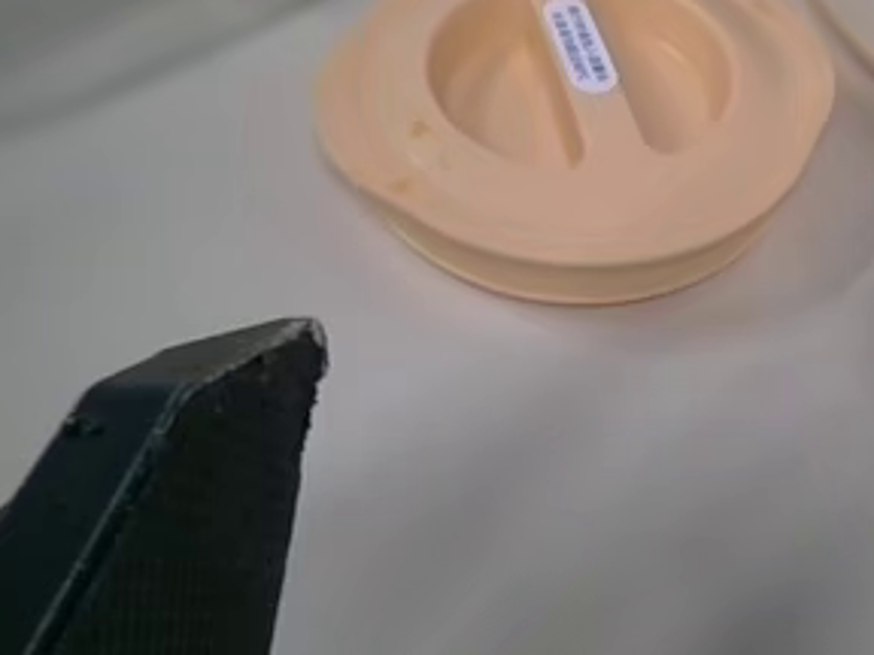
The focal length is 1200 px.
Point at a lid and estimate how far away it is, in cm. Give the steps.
Pixel: (578, 116)
Endpoints: (365, 22), (773, 208)
Apparent size = √((773 − 365)² + (208 − 22)²) = 448 px
Actual size ≈ 12.2 cm
Distance = focal length × actual size / apparent size = 1200 × 12.2 / 448 = 32.7 cm
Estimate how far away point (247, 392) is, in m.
0.09
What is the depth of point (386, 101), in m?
0.31
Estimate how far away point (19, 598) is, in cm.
6.0
